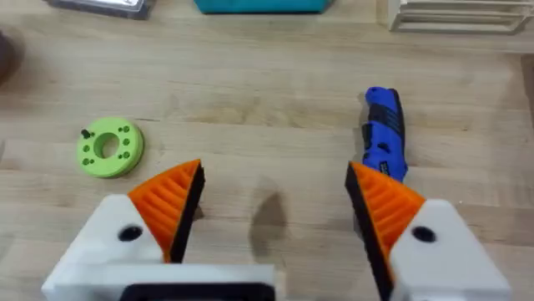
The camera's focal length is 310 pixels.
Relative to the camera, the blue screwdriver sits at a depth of 39.3cm.
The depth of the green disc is 44.7cm.
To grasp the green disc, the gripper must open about 9.4cm.
